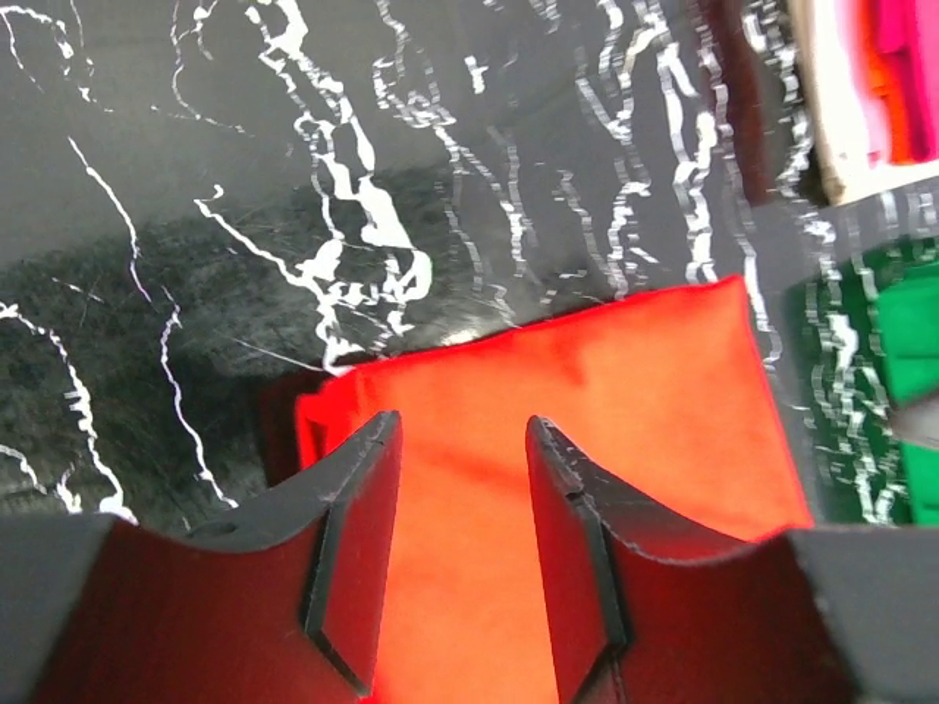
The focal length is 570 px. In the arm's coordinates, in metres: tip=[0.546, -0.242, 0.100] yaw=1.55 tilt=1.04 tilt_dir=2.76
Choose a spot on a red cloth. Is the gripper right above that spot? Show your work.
Red cloth: pixel (650, 377)
Going straight down, the gripper lands at: (351, 420)
Error right in the image ≈ 0.136 m
Error up in the image ≈ 0.021 m
Image right, in the arm's axes = (cos(yaw), sin(yaw)) = (cos(1.55), sin(1.55)) = (0.021, 1.000)
Image up, in the arm's axes = (-sin(yaw), cos(yaw)) = (-1.000, 0.021)
Move = error right × image right + error up × image up = 0.136 × (0.021, 1.000) + 0.021 × (-1.000, 0.021) = (-0.018, 0.136) m
Target = tip + move = (0.546, -0.242) + (-0.018, 0.136) = (0.528, -0.106) m
Distance to move = √((-0.018)² + 0.136²) = 0.137 m
Lined up (within 0.02 m)? 0.137 ≥ 0.02, so no
